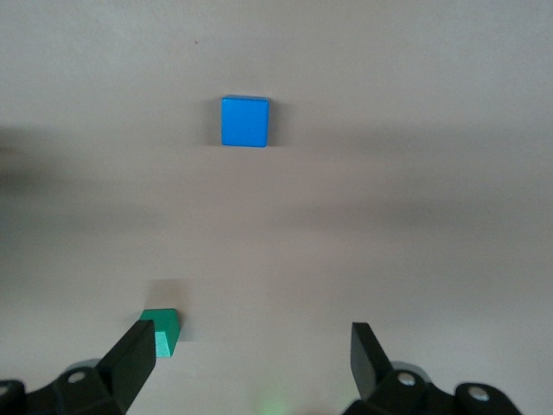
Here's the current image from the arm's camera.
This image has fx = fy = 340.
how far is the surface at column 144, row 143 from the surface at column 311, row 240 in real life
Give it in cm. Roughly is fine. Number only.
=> 25
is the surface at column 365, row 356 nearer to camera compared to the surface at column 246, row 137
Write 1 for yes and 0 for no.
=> 1
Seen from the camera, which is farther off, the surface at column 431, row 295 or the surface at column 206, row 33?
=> surface at column 431, row 295
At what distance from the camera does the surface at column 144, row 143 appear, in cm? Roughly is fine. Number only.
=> 41
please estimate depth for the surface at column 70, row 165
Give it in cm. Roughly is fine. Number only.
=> 42
